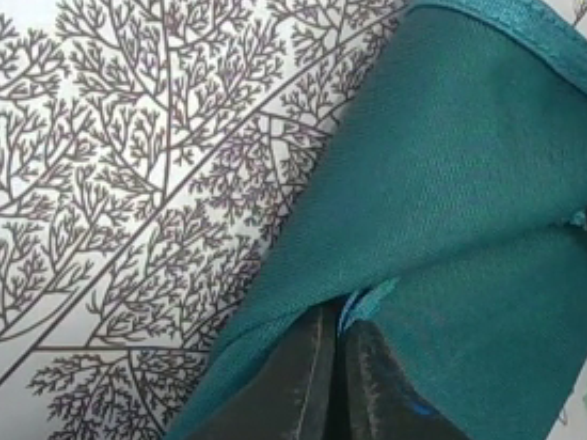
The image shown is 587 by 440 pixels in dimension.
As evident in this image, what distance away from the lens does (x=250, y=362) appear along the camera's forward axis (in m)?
0.134

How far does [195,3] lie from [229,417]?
2.69 inches

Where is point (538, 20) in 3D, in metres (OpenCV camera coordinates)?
(0.044, -0.036, 0.147)

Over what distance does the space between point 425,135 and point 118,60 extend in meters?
0.051

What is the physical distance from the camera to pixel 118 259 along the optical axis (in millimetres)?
132

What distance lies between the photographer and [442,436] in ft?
0.290

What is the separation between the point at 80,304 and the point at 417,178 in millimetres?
58

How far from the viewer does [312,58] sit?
0.483ft

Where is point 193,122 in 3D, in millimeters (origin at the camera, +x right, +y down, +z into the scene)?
(-16, -16, 136)

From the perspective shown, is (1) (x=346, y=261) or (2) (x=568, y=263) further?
(2) (x=568, y=263)

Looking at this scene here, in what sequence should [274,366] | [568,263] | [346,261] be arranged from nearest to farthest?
[274,366]
[346,261]
[568,263]

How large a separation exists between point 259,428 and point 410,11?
0.287 ft

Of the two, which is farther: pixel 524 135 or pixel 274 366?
pixel 524 135

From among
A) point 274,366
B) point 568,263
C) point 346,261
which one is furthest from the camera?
point 568,263

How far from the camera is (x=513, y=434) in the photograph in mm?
169

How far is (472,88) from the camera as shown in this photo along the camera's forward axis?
0.144 m

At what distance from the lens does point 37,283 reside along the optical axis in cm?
12.5

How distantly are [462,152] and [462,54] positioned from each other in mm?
17

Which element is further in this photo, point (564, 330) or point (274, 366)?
point (564, 330)

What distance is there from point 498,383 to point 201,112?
0.079 metres

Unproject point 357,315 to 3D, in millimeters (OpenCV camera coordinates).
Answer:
(11, 16, 140)

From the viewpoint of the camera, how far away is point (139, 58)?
12.9cm

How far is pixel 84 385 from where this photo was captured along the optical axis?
13.1 centimetres
